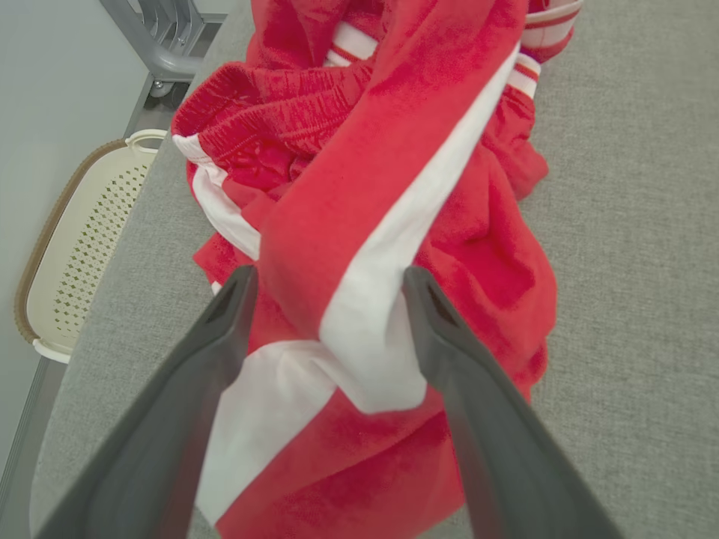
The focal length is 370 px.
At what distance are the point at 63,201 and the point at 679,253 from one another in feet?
1.890

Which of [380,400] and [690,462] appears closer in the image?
[380,400]

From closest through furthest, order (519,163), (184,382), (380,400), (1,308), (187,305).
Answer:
(184,382) < (380,400) < (519,163) < (187,305) < (1,308)

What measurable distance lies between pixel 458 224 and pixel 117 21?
0.623 m

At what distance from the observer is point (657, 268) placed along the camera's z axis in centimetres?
16.3

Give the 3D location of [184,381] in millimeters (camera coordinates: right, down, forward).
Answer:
(-34, 22, 69)

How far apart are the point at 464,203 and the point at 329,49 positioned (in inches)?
4.05

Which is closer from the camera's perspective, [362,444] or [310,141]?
[362,444]

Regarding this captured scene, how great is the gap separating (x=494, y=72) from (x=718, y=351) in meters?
0.144

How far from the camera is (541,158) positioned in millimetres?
168

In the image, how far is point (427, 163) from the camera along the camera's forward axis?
97mm

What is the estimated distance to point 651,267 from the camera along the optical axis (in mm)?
163

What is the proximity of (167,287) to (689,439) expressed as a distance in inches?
9.02

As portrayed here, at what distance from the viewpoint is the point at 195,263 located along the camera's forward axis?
0.179 metres

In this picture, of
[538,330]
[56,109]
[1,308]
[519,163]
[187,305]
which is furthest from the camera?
[56,109]

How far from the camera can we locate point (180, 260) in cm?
18.0

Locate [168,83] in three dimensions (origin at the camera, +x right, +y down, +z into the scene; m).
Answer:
(-0.323, -0.317, 0.573)

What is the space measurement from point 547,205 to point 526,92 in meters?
0.055

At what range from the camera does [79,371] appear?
17.0cm

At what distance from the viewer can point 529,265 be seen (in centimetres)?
12.9

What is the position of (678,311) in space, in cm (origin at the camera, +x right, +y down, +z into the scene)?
(12.9, 1.7, 15.7)

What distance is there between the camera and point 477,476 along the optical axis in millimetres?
67

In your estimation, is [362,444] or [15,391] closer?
[362,444]
